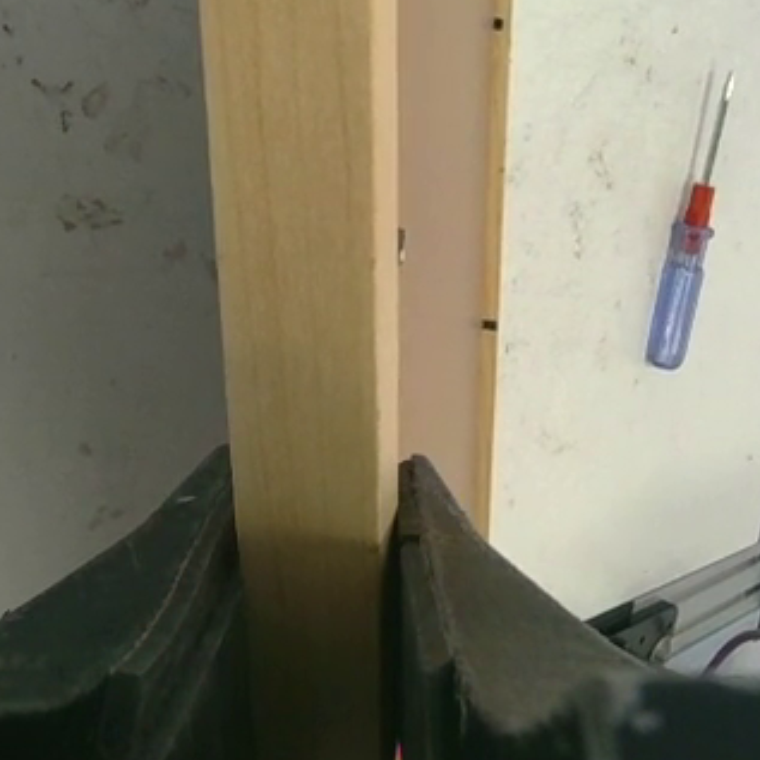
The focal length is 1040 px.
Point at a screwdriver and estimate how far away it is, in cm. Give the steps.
Position in the image: (684, 279)
Endpoints: (661, 369), (728, 74)
Size in the image = √((728 − 661)² + (369 − 74)²) = 303 px
Actual size ≈ 16.6 cm
Distance = focal length × actual size ÷ size in the image = 1040 × 16.6 ÷ 303 = 57.0 cm
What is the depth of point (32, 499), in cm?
31.5
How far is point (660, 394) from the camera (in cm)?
61.5
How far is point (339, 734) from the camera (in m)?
0.104
